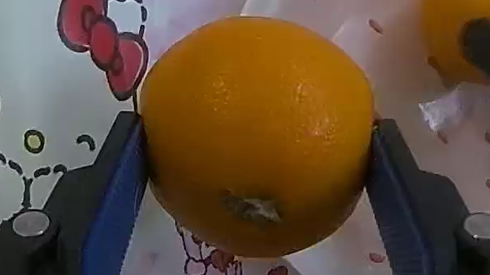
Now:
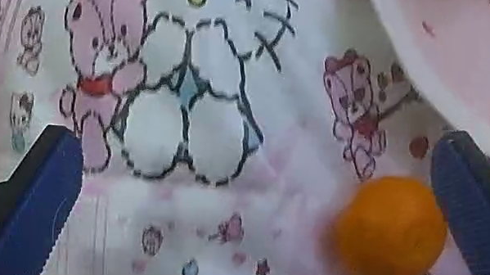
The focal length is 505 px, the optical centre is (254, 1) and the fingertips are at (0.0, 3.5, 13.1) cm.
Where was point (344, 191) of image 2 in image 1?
out of view
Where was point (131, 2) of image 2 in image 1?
out of view
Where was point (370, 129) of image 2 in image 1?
[225, 262]
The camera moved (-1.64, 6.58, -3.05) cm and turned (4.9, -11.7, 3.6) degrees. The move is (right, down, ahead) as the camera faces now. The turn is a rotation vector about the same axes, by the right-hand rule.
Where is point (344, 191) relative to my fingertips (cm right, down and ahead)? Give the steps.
Match in image 1: out of view, so can't triangulate
Depth ≈ 18.9 cm
Right of the camera ≈ 3.6 cm
Down from the camera ≈ 7.6 cm
From the fingertips = (right, down, depth) − fingertips = (3.6, 7.6, 18.9) − (0.0, 3.5, 13.1) = (3.6, 4.1, 5.8) cm
Between the fingers? no
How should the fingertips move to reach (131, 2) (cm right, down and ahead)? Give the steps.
Match in image 1: out of view, so can't triangulate
Depth ≈ 19.5 cm
Right of the camera ≈ -4.9 cm
Down from the camera ≈ 0.1 cm
From the fingertips = (right, down, depth) − fingertips = (-4.9, 0.1, 19.5) − (0.0, 3.5, 13.1) = (-4.9, -3.4, 6.4) cm
Between the fingers? no
